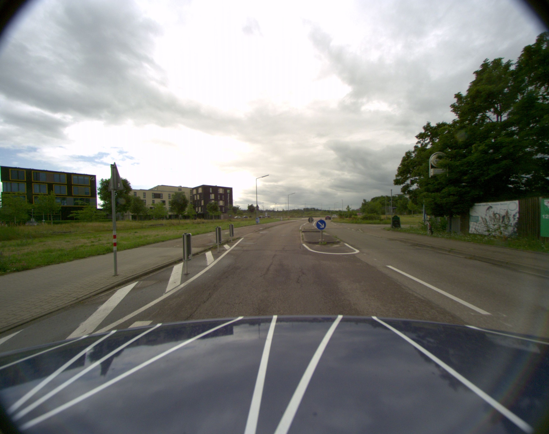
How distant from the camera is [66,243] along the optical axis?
13.0 m

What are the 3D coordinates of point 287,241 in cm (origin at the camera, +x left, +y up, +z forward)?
(-77, -148, 1300)

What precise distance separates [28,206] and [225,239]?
125 feet

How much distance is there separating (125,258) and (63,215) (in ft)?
249

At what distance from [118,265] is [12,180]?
261ft

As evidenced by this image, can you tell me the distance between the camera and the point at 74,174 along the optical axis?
195 feet

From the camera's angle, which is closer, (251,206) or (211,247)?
(211,247)

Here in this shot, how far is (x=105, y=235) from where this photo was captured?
19.0 m

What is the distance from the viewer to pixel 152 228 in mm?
28968

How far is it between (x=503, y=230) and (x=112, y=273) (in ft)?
52.4

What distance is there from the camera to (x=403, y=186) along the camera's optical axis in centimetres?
2250

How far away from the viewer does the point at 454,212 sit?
11096 mm

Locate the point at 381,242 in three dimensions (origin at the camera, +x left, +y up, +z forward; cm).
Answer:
(-670, -145, 1214)

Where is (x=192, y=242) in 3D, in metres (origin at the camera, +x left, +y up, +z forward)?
(5.35, -1.49, 12.44)

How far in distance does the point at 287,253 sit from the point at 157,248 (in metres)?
7.05

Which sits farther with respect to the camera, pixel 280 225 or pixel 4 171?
pixel 4 171

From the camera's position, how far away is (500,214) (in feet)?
30.4

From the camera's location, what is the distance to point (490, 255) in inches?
280

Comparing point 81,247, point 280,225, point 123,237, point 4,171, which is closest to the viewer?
point 81,247

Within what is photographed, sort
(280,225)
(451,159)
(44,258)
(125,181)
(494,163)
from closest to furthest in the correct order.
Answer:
1. (44,258)
2. (494,163)
3. (451,159)
4. (125,181)
5. (280,225)

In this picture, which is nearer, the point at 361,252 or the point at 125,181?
the point at 361,252

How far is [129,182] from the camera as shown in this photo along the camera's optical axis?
25704mm

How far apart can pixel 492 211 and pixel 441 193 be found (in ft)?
11.1
